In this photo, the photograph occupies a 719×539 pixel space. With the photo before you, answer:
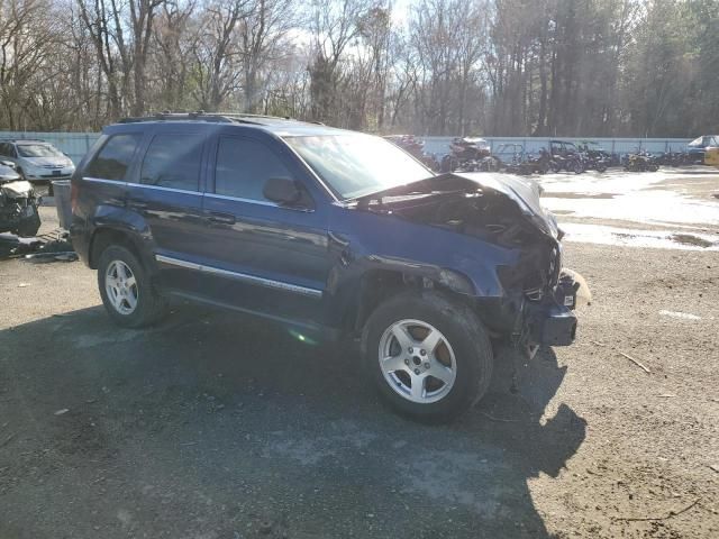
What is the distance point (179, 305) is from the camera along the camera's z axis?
19.6ft

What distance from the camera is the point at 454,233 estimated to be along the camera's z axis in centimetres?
354

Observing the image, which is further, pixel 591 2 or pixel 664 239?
pixel 591 2

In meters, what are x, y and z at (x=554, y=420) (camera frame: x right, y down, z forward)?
(1.27, 0.99, 3.68)

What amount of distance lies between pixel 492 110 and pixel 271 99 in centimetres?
2451

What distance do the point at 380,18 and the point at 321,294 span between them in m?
47.4

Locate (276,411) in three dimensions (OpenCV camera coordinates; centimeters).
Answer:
(-56, 96, 382)

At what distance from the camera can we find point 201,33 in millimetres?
37781

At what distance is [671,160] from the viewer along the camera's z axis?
36406 millimetres

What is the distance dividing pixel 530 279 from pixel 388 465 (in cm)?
148

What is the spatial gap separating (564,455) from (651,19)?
56.5 m

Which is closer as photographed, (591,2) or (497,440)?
(497,440)

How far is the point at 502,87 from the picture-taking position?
55.8 metres

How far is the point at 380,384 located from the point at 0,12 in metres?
36.2

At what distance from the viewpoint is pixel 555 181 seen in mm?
24172

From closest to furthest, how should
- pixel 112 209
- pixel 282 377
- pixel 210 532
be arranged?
pixel 210 532, pixel 282 377, pixel 112 209

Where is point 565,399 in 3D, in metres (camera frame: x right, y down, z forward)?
(1.45, 0.91, 3.96)

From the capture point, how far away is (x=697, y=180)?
24.5 metres

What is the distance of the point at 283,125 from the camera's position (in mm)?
4809

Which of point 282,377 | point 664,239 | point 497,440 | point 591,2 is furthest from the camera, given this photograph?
point 591,2

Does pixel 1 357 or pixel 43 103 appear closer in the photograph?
pixel 1 357

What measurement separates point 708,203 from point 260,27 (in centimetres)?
3325

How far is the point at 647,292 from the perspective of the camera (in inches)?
259
